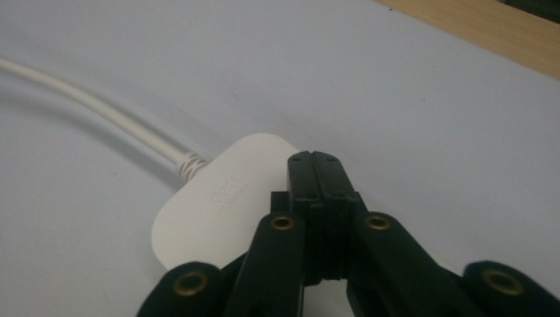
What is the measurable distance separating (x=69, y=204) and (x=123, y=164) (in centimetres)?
3.1

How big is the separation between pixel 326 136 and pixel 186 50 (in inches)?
4.47

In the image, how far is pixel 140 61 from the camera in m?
0.189

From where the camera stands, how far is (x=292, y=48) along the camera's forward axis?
0.640ft

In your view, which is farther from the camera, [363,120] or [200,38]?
[200,38]

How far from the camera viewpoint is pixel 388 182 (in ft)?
0.482

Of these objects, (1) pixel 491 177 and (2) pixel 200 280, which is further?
(1) pixel 491 177

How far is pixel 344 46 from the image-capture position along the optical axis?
196 millimetres

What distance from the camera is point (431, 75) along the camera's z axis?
0.183 meters

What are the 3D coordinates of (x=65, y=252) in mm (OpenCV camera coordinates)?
(-98, 43, 130)

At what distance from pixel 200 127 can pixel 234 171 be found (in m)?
0.059

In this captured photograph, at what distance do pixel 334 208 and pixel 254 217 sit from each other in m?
0.042

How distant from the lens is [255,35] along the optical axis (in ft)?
0.664

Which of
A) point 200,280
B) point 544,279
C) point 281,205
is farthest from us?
point 544,279

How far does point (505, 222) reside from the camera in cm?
13.7

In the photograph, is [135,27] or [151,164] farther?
[135,27]

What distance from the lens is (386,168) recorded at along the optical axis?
0.151 m

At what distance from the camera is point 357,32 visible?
0.203 meters

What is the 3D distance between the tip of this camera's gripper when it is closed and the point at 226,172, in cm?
3.0

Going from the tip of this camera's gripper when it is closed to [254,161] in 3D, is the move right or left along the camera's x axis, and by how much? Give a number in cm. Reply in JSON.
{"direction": "left", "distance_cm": 1.9}

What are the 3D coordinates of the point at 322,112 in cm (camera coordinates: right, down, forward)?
(2.5, -2.7, 16.9)

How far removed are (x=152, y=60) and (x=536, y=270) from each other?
0.238 metres

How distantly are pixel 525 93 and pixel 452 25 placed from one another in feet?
0.246

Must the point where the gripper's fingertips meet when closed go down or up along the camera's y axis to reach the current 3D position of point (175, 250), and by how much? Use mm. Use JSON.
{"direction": "down", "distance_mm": 26}

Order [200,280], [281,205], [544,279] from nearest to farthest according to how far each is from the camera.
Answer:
[200,280] < [281,205] < [544,279]

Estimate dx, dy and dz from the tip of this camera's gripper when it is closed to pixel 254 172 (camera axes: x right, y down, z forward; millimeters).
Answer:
(-19, -1, 3)

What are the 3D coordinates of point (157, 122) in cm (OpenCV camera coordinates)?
(-7.0, -2.1, 16.5)
